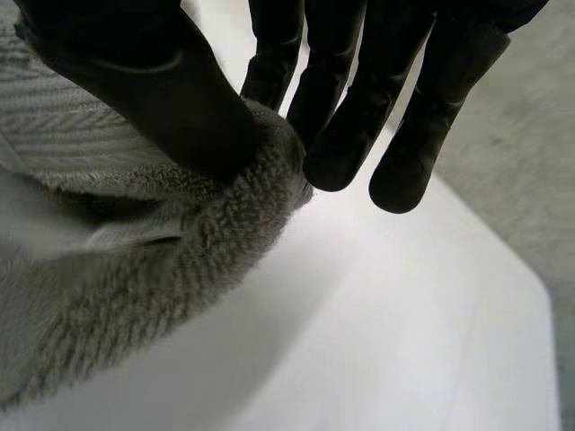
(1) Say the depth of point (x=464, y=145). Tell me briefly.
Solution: Its depth is about 60.1 centimetres.
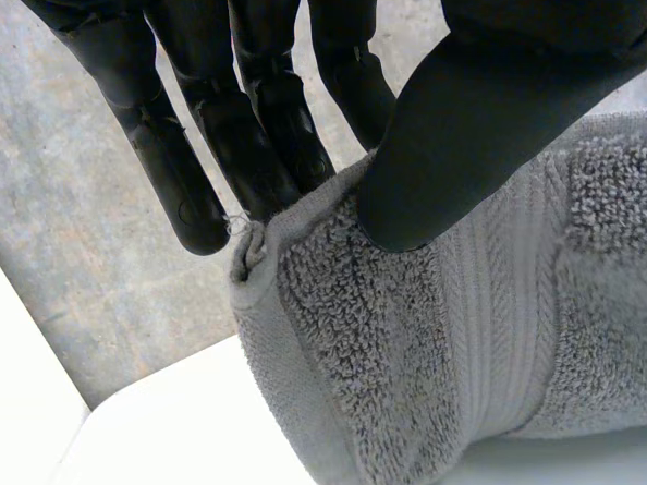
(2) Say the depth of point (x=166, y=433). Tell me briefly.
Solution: Its depth is about 46.1 centimetres.
